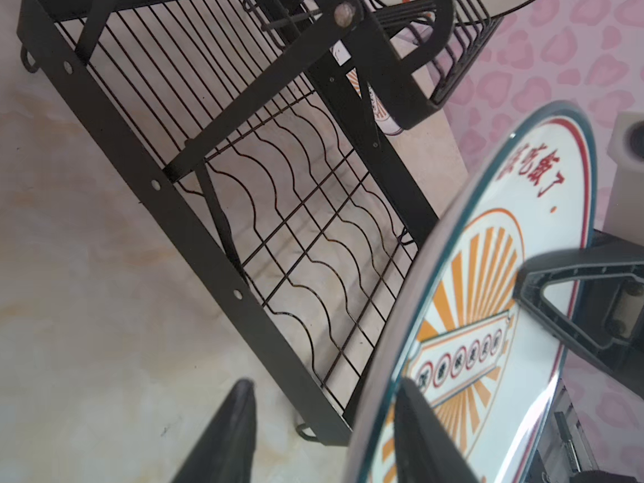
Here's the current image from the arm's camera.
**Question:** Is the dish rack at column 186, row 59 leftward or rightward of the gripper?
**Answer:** The dish rack at column 186, row 59? left.

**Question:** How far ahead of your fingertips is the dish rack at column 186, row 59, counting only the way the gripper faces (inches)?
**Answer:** Around 13.3in to go.

